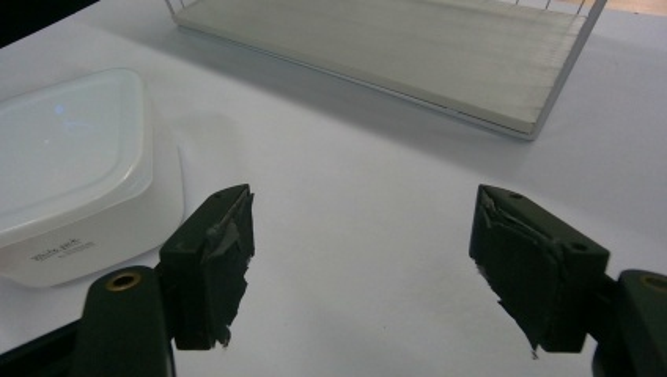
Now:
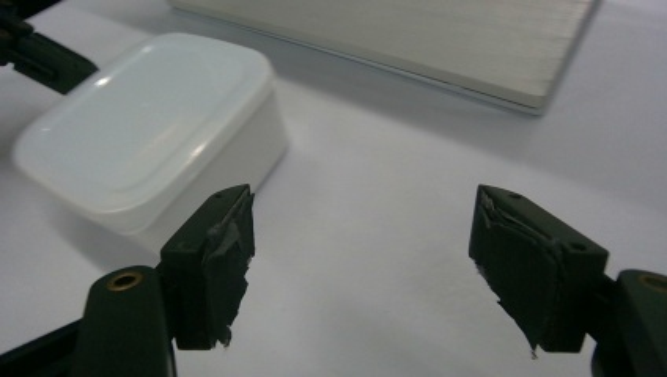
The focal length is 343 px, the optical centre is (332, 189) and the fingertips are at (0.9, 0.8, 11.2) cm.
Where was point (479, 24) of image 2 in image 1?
[472, 51]
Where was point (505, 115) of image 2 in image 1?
[496, 138]
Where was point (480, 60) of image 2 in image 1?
[474, 86]
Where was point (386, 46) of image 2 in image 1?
[382, 69]
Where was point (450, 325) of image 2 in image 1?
[450, 334]
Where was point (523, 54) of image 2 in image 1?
[515, 81]
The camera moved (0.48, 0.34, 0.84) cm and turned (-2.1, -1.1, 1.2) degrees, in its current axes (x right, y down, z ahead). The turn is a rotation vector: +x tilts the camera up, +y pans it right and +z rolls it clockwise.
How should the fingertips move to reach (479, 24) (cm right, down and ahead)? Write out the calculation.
In image 1: (472, 51)
Lens distortion: small
Corrected for the turn = (472, 51) rotated by (2.1, 1.1, -1.2) degrees = (479, 32)
Disparity in y = 32 - 24 = 8 px, too small to triangulate
Estimated depth ≈ 26.3 cm
Right of the camera ≈ 11.4 cm
Down from the camera ≈ -12.8 cm
Offset = (right, down, depth) - fingertips = (11.4, -12.8, 26.3) - (0.9, 0.8, 11.2) = (10.5, -13.6, 15.1) cm
Between the fingers? no
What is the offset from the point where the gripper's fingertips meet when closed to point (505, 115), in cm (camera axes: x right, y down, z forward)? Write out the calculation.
In image 1: (496, 138)
Lens distortion: small
Corrected for the turn = (496, 138) rotated by (2.1, 1.1, -1.2) degrees = (504, 121)
Disparity in y = 121 - 115 = 6 px, too small to triangulate
Estimated depth ≈ 22.6 cm
Right of the camera ≈ 11.6 cm
Down from the camera ≈ -4.9 cm
Offset = (right, down, depth) - fingertips = (11.6, -4.9, 22.6) - (0.9, 0.8, 11.2) = (10.7, -5.7, 11.4) cm
Between the fingers? no
